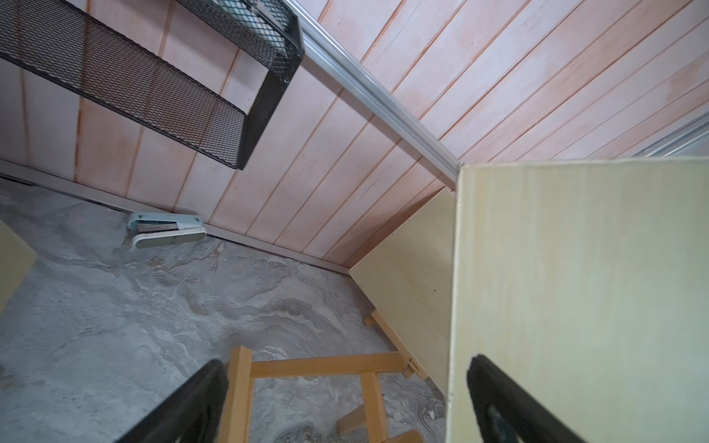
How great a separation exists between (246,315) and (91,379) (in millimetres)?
196

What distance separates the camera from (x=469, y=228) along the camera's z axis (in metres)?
0.149

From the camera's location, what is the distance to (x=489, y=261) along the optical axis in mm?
147

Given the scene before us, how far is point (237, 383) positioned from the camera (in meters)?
0.328

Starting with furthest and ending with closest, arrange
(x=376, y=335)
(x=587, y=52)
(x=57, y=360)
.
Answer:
(x=376, y=335), (x=587, y=52), (x=57, y=360)

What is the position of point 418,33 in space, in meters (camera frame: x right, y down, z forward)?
(0.092, -0.237, 0.326)

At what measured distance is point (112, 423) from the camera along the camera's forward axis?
0.922ft

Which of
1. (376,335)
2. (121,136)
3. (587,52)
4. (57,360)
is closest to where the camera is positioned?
(57,360)

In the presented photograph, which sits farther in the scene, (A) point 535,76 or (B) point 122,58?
(A) point 535,76

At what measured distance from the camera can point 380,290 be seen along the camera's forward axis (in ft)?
1.874

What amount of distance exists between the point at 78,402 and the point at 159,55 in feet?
1.269

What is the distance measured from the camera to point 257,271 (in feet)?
1.648

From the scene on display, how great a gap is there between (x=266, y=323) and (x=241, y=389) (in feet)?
0.440

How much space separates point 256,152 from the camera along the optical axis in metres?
0.415

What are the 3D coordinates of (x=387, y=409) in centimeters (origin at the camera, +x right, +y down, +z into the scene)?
(8.3, 36.2, 52.6)

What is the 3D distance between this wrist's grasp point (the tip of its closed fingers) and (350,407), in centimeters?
46.8

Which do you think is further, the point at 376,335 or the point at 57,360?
the point at 376,335

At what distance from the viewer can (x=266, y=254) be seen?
53.9 cm

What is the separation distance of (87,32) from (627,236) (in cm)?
48.7

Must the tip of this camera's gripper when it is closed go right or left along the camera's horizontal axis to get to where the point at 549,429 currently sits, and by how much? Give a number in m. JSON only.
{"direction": "right", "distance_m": 0.049}

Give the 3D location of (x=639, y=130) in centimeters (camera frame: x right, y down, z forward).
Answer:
(63.1, -19.5, 53.7)

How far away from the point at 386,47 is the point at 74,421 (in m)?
0.545

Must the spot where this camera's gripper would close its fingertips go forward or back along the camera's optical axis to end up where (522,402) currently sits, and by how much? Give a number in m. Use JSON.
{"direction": "back", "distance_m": 0.027}

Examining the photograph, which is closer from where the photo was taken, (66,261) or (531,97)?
(66,261)

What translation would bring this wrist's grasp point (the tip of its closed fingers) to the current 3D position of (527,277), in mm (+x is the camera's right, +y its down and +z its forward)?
(103, -23, 48)

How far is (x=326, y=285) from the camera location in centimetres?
60.1

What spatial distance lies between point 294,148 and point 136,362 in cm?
35.7
